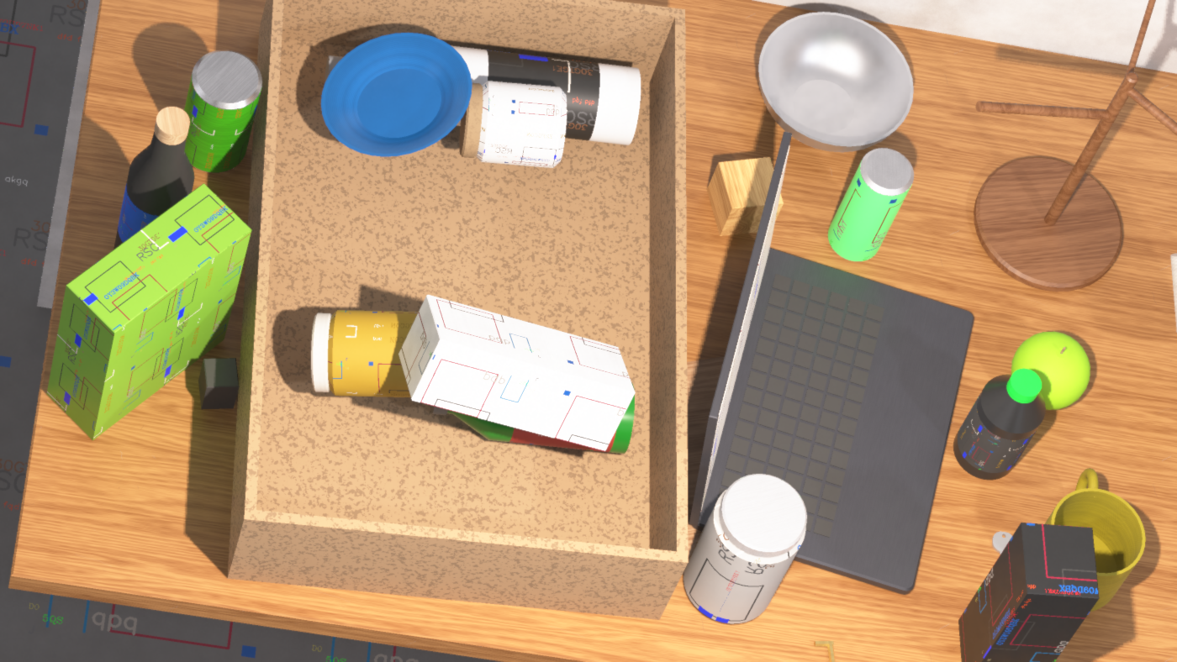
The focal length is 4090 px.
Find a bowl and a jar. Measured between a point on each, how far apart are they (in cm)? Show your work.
Bowl: at (834, 81), depth: about 410.2 cm
Jar: at (514, 124), depth: about 386.5 cm
Offset in the image plane: about 32.1 cm
Depth offset = 410.2 - 386.5 = 23.7 cm
Distance = sqrt(offset in the image plane^2 + depth offset^2) = sqrt(32.1^2 + 23.7^2) = 39.9 cm
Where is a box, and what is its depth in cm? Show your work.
Pixel: (515, 373)
Edge pixels: (403, 342), (628, 404)
Size in pixels = sqrt((628 - 403)^2 + (404 - 342)^2) = 233 px
Actual size: about 21.0 cm
Depth = focal length * actual size / size in pixels = 4090 * 21.0 / 233 = 368.6 cm
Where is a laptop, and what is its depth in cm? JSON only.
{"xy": [836, 405], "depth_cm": 390.4}
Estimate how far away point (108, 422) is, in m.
3.74
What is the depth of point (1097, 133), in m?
3.91
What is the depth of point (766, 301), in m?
3.95
